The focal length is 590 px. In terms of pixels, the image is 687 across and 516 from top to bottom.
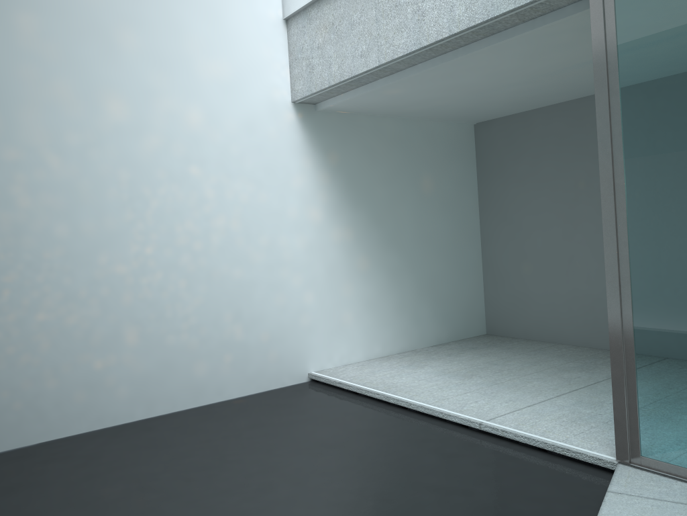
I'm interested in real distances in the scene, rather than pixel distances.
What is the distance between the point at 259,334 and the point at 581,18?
2.85 metres

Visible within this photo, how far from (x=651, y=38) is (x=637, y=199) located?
0.63m

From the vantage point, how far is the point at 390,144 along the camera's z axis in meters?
5.04

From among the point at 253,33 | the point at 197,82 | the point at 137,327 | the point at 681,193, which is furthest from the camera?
the point at 253,33

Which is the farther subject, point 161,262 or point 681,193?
point 161,262

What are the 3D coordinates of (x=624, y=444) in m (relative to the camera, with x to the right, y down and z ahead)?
(1.18, 0.87, 2.49)

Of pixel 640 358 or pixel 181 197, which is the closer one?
pixel 640 358

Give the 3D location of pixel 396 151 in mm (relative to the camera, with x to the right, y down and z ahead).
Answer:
(456, -732, 5079)

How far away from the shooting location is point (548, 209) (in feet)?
16.5

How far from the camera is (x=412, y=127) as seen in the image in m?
5.19

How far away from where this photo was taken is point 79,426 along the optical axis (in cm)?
356

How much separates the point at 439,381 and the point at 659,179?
2.15m

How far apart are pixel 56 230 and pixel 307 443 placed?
75.6 inches

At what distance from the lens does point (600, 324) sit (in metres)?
4.71

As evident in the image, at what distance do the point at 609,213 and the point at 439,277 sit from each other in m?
2.88

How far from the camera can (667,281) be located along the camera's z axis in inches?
91.6

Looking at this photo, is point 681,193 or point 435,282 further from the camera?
point 435,282

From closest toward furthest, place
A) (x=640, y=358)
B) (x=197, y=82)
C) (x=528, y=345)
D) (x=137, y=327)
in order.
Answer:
(x=640, y=358)
(x=137, y=327)
(x=197, y=82)
(x=528, y=345)

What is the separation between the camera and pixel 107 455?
3.15 meters

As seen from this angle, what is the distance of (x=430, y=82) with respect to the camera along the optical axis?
156 inches

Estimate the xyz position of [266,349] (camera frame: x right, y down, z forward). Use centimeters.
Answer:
(-56, 81, 429)

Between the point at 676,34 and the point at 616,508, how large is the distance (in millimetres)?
1760

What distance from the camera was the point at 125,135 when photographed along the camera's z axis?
3.76 metres
